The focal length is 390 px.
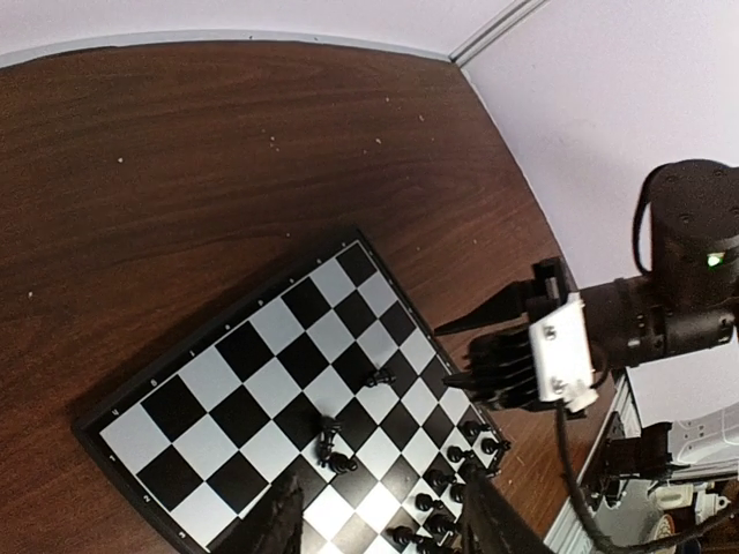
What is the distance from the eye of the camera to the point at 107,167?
0.776 feet

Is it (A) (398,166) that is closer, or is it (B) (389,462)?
(B) (389,462)

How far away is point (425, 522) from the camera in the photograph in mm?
293

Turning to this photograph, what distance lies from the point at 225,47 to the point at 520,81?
541mm

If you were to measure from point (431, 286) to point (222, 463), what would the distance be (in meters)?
0.268

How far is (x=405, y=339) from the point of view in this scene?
0.341 metres

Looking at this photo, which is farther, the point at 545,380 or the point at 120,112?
the point at 120,112

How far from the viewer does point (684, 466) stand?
41.1cm

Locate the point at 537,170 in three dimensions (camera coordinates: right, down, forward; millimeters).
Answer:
(298, -224, 676)

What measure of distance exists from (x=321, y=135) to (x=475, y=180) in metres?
0.248

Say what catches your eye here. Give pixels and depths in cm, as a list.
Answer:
- board [232,381]: 24.0 cm

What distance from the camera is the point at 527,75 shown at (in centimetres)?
62.2

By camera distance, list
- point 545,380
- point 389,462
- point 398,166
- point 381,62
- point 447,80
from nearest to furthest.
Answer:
point 545,380, point 389,462, point 398,166, point 381,62, point 447,80

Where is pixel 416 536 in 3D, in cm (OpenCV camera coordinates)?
(3.0, 20.7, 28.1)

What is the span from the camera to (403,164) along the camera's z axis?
44.3 centimetres

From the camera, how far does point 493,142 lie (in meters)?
0.612

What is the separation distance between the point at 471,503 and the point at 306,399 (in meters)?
0.203

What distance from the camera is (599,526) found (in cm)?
48.7
